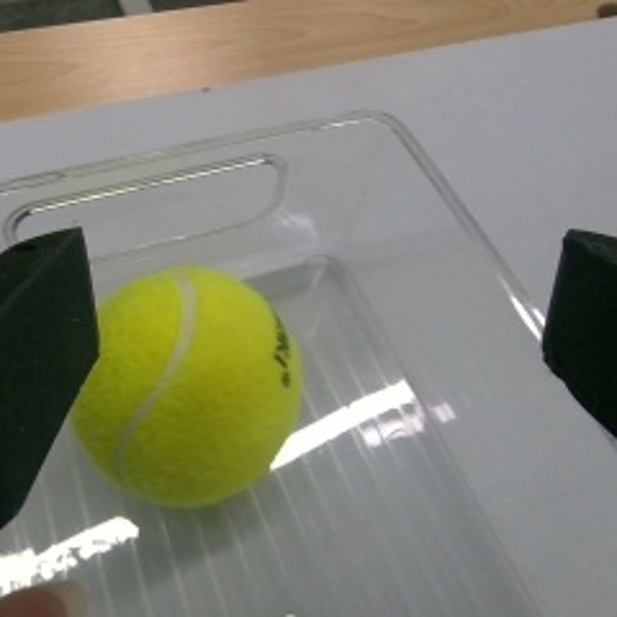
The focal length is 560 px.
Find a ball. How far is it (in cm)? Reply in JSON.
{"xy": [186, 384], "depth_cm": 13.7}
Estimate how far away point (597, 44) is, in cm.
35.8
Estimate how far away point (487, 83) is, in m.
0.319
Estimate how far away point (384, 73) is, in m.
0.311
